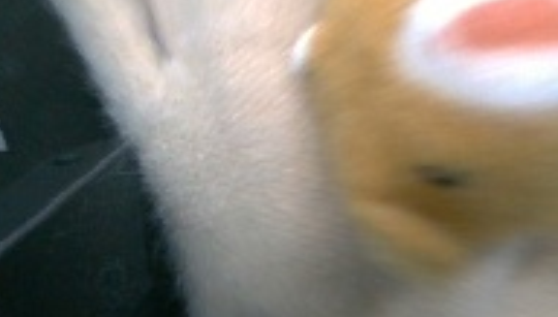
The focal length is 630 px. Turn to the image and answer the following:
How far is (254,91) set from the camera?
0.079 metres

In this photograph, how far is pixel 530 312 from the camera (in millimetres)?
75

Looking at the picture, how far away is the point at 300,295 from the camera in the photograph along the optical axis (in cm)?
7.9

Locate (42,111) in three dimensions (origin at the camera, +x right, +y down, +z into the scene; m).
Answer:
(-0.040, -0.008, 0.118)

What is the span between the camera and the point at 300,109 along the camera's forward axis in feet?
0.256

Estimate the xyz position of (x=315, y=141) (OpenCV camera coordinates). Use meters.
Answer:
(0.005, -0.002, 0.077)

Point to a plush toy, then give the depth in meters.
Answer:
[411,315], 0.076 meters

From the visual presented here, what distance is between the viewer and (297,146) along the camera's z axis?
0.078 m

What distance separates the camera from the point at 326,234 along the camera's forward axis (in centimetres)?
7.7

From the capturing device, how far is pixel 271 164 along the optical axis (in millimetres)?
79

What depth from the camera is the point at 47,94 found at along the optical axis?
4.67 inches
